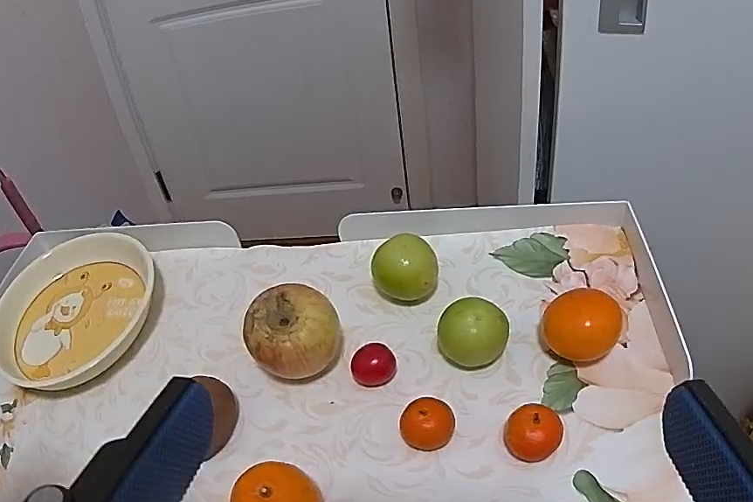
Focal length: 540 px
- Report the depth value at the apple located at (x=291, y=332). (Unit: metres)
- The apple located at (x=291, y=332) sits about 0.359 metres away.
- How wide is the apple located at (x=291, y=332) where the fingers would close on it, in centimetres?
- It's about 7.1 centimetres across.
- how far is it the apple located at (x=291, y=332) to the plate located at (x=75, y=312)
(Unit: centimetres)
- Roughly 27.0 centimetres in a straight line.
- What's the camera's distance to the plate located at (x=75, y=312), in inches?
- That's 17.4 inches.
